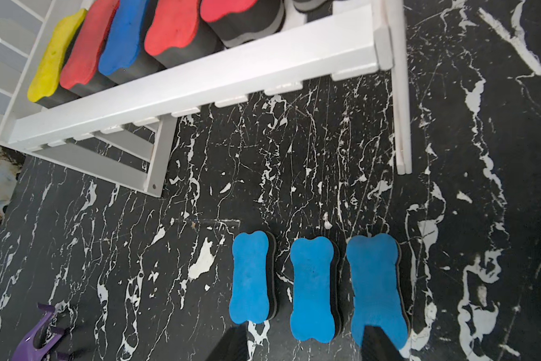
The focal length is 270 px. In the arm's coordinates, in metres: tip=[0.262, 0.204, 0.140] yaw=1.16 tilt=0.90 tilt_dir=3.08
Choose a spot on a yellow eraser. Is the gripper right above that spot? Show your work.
Yellow eraser: pixel (43, 86)
Going straight down, the gripper lands at: (368, 319)
Error right in the picture: about -0.185 m
Error up in the picture: about 0.137 m
Picture right, in the arm's axes = (cos(yaw), sin(yaw)) = (cos(1.16), sin(1.16)) = (0.399, 0.917)
Picture up, in the arm's axes = (-sin(yaw), cos(yaw)) = (-0.917, 0.399)
Move = error right * picture right + error up * picture up = -0.185 * (0.399, 0.917) + 0.137 * (-0.917, 0.399) = (-0.199, -0.115) m
Target = tip + move = (0.262, 0.204) + (-0.199, -0.115) = (0.063, 0.089) m
Length of the move = sqrt((-0.199)^2 + (-0.115)^2) = 0.230 m
Lined up (within 0.02 m)? 0.230 >= 0.02, so no
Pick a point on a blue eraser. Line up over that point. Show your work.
Blue eraser: pixel (312, 253)
Going straight down, the gripper lands at: (368, 319)
Error right in the picture: about -0.041 m
Error up in the picture: about 0.043 m
Picture right, in the arm's axes = (cos(yaw), sin(yaw)) = (cos(1.16), sin(1.16)) = (0.399, 0.917)
Picture up, in the arm's axes = (-sin(yaw), cos(yaw)) = (-0.917, 0.399)
Move = error right * picture right + error up * picture up = -0.041 * (0.399, 0.917) + 0.043 * (-0.917, 0.399) = (-0.056, -0.020) m
Target = tip + move = (0.262, 0.204) + (-0.056, -0.020) = (0.206, 0.184) m
Length of the move = sqrt((-0.056)^2 + (-0.020)^2) = 0.059 m
Lined up to begin with (within 0.02 m)? 0.059 >= 0.02, so no
